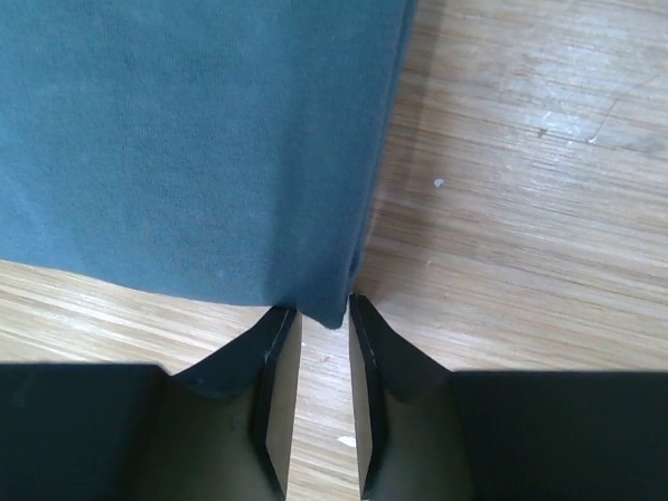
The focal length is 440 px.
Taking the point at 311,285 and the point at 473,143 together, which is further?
the point at 311,285

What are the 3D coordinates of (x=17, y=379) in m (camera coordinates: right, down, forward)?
(-0.025, 0.010, 0.034)

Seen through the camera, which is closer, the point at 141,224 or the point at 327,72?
the point at 327,72

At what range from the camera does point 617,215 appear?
116mm

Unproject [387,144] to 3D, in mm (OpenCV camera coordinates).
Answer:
(15, -29, 120)

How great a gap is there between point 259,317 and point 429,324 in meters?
0.063

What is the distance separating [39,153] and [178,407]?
0.462 feet

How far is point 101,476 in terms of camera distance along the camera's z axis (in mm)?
30

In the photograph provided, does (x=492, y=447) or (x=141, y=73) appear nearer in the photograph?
(x=492, y=447)

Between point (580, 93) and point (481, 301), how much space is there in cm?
6.6

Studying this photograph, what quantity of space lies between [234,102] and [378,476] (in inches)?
3.90

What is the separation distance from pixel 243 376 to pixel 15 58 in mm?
118

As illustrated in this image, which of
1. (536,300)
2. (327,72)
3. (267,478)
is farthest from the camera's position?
(536,300)

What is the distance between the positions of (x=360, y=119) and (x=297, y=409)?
0.431 feet

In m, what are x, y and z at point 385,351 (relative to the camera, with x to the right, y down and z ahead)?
(0.011, 0.022, 0.093)

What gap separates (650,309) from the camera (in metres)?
0.128

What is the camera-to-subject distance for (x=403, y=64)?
0.353ft

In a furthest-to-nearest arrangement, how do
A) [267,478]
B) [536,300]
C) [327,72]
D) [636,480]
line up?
[536,300] > [327,72] > [267,478] > [636,480]

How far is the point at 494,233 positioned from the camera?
0.127 metres

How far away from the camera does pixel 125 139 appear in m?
0.133

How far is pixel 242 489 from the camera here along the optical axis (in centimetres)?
6.3

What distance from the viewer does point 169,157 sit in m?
0.134

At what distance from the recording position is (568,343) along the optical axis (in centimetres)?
14.1
